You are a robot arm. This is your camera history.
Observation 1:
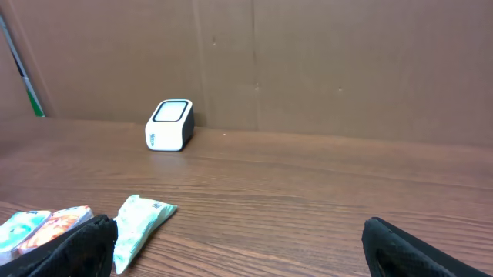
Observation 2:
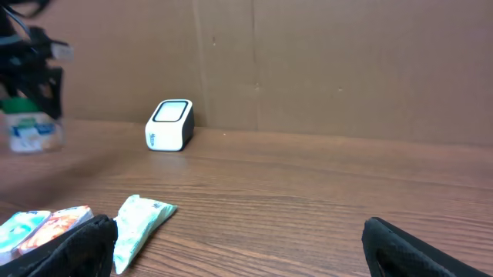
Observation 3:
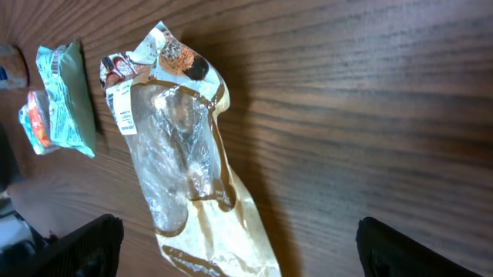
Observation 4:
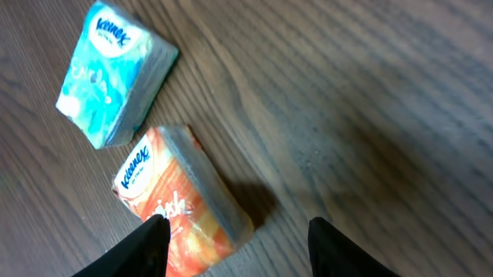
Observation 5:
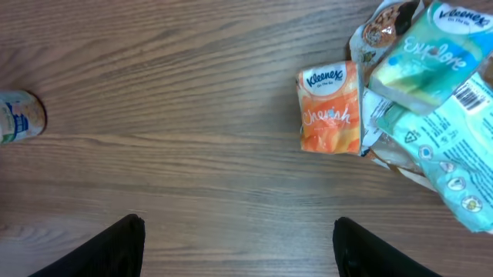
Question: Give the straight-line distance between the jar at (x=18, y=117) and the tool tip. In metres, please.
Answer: Around 0.364 metres, I'd say.

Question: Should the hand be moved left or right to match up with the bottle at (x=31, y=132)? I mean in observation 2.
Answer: Should be left.

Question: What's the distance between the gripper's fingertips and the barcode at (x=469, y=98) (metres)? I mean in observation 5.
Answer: approx 0.197 metres

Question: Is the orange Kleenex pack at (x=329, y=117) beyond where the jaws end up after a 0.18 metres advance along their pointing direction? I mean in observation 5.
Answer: No

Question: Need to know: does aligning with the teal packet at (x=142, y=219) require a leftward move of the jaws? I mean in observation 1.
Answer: Yes

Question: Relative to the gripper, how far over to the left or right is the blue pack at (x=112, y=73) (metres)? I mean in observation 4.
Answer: 0.073 metres to the left or so.

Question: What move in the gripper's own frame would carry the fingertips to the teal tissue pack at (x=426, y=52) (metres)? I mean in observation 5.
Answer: Approximately 0.126 metres to the right, 0.053 metres up and 0.111 metres forward.

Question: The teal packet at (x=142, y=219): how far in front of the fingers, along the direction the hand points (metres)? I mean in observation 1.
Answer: Approximately 0.185 metres.

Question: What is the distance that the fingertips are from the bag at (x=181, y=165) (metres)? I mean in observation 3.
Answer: I estimate 0.093 metres.

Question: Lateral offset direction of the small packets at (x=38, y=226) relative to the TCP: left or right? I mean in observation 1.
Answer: left

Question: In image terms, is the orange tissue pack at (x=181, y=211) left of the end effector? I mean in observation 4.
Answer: Yes

